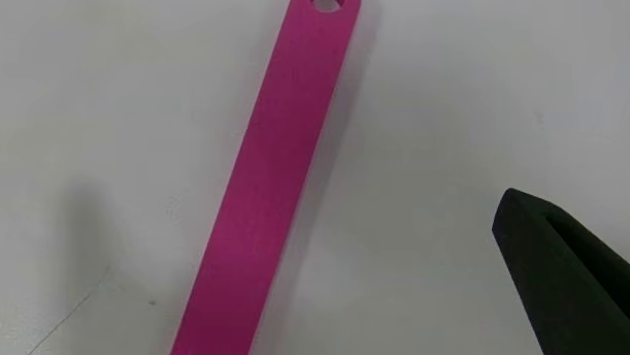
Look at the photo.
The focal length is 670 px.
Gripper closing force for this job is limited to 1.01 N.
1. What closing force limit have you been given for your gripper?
The closing force limit is 1.01 N.
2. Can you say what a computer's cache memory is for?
Fast access to frequently used data
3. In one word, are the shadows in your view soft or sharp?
Soft
4. How far back from the lens is the surface at (46, 317)?
16.0 cm
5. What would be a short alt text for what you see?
Pink strip on a pale surface
6. Looking at this photo, what's the depth of the loose pink strip at pixel (256, 211)?
16.7 cm
7. Between the surface at (593, 34) and the surface at (1, 272), which is further from where the shot was taken?
the surface at (593, 34)
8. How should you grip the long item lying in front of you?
Gently, by its long edges
9. What's the z-distance of the surface at (443, 75) from the camera?
19.0 cm
